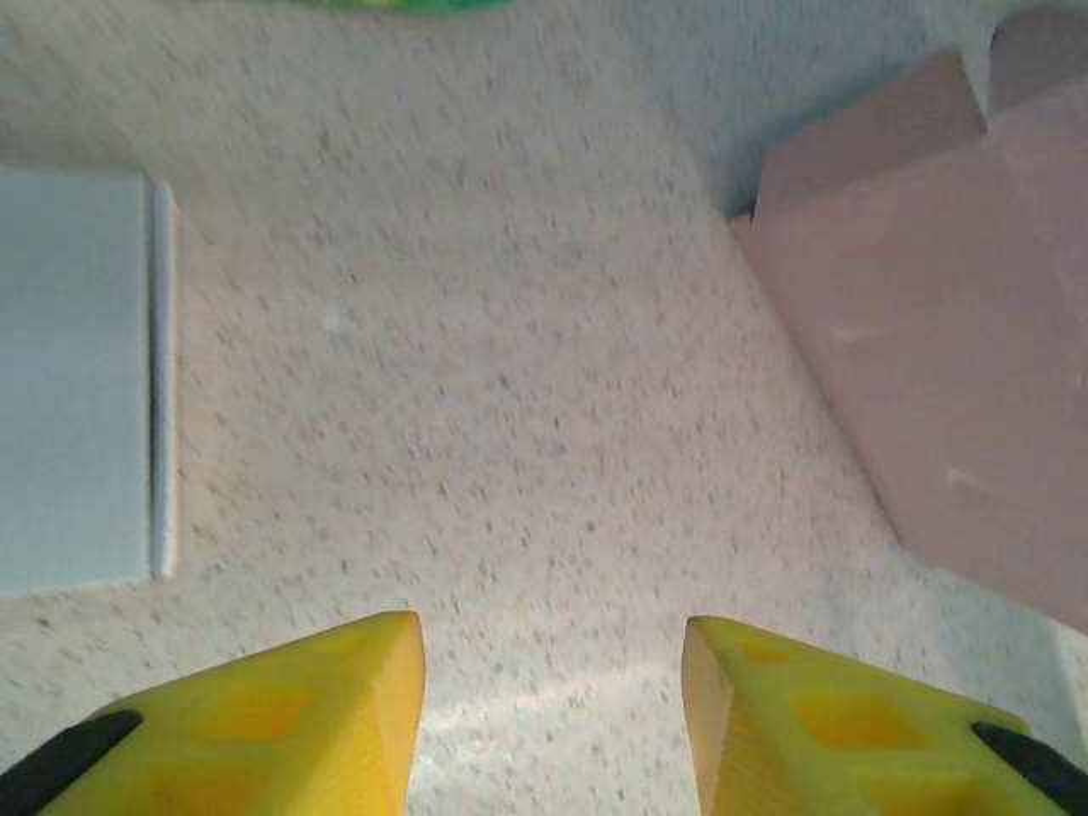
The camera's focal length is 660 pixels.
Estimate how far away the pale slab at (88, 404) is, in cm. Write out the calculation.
Actual size ~ 13.0 cm
Opposite edges: (88, 170), (88, 587)
Apparent size = 587 - 170 = 417 px
Distance from the camera = focal length * actual size / apparent size = 660 * 13.0 / 417 = 20.6 cm
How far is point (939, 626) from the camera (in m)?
0.359
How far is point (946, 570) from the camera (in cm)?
32.9
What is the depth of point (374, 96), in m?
0.265
